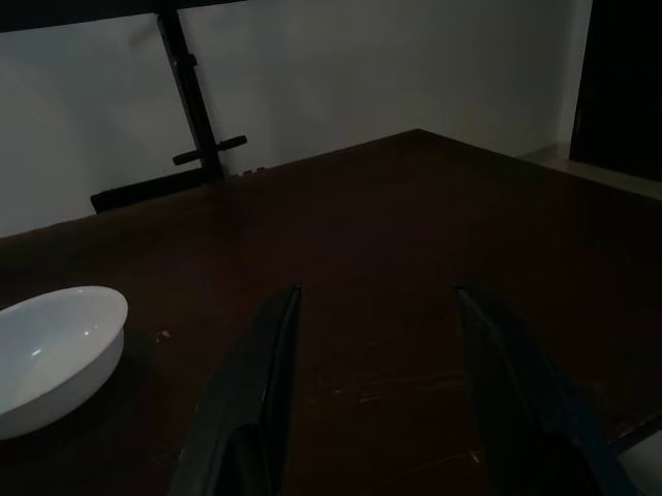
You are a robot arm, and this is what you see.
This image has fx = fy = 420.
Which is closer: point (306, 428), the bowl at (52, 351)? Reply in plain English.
Point (306, 428) is in front.
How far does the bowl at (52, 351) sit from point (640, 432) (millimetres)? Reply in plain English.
It's about 400 mm.
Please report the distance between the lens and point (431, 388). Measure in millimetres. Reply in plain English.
Roughly 250 mm from the viewpoint.
